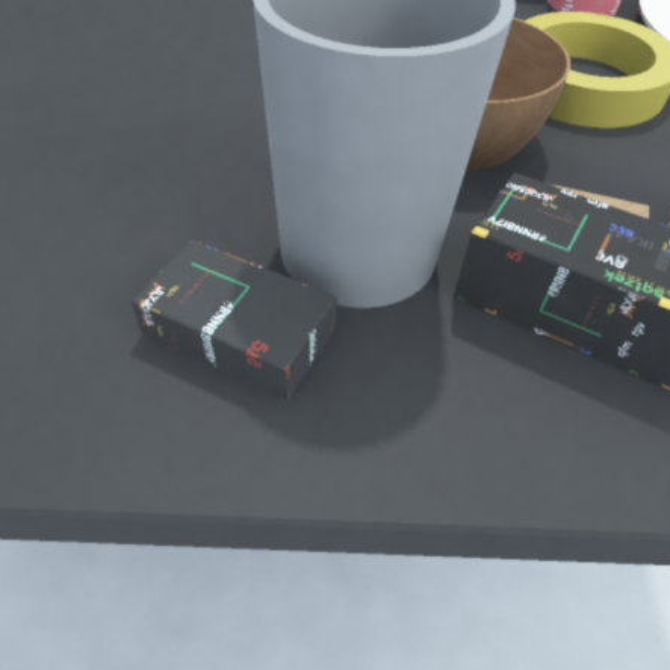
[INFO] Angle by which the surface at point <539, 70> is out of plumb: 9°
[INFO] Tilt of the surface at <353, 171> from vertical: 3°
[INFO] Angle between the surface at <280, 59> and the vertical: 3°
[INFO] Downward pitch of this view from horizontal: 51°
